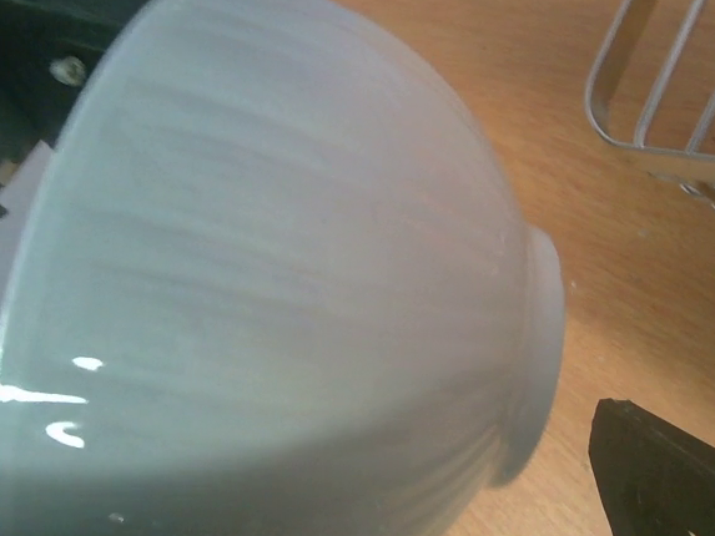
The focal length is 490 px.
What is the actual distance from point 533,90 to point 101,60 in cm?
24.7

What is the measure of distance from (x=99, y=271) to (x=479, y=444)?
0.195ft

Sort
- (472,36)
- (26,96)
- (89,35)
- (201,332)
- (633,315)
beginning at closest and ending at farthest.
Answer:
(201,332)
(89,35)
(26,96)
(633,315)
(472,36)

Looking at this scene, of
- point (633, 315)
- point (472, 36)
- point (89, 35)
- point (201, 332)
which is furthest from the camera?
point (472, 36)

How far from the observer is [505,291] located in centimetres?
7.8

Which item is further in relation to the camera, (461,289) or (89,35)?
(89,35)

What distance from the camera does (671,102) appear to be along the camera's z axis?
22.7 centimetres

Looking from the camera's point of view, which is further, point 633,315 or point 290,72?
point 633,315

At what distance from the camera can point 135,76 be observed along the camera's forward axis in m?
0.06

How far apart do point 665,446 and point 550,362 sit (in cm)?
2.0

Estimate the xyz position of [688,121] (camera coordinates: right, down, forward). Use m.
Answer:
(0.153, -0.068, 0.219)

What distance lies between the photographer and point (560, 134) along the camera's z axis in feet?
0.88

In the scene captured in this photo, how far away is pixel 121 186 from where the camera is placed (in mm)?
54

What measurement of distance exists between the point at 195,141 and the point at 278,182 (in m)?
0.01

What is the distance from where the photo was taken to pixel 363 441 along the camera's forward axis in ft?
0.20

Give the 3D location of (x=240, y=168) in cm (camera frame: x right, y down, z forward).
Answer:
(-1.4, -1.2, 5.9)

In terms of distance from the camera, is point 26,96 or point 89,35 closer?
point 89,35

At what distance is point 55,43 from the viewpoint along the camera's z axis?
0.11 m

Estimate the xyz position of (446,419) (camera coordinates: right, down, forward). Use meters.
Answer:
(0.013, 0.021, 0.070)

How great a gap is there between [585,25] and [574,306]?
0.17 meters

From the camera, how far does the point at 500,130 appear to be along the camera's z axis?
0.979 feet

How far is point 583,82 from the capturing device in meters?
0.27

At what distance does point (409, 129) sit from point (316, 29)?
2.0 centimetres
